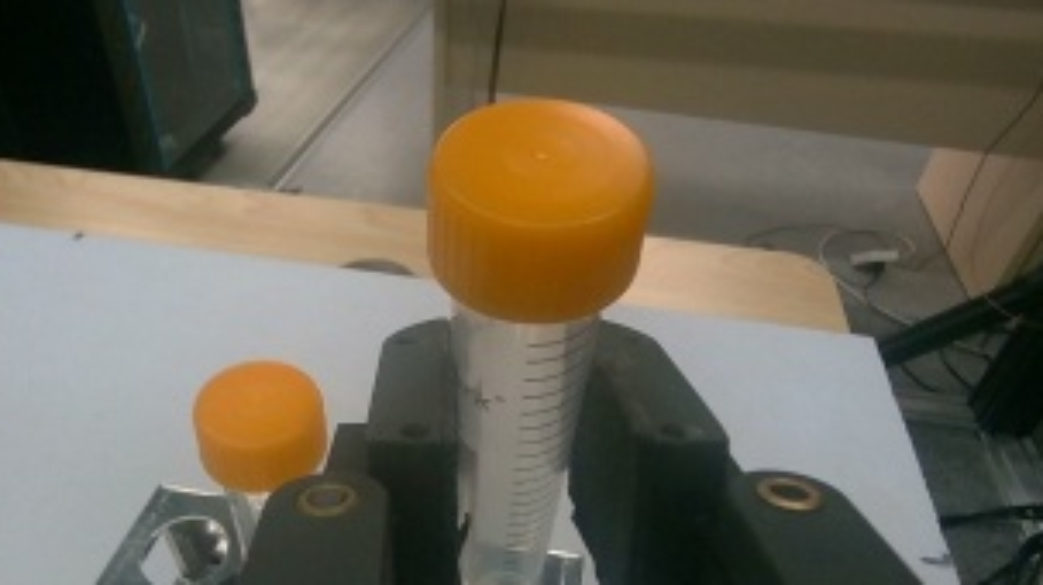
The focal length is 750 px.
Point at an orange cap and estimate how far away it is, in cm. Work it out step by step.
Location: (538, 163)
Edges: (536, 322), (545, 102)
Apparent span = sqrt((545 - 536)^2 + (322 - 102)^2) = 220 px
True span: about 1.9 cm
Distance = focal length * true span / apparent span = 750 * 1.9 / 220 = 6.5 cm
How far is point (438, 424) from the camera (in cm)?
7.6
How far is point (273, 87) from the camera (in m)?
2.33
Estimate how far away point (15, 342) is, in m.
0.33
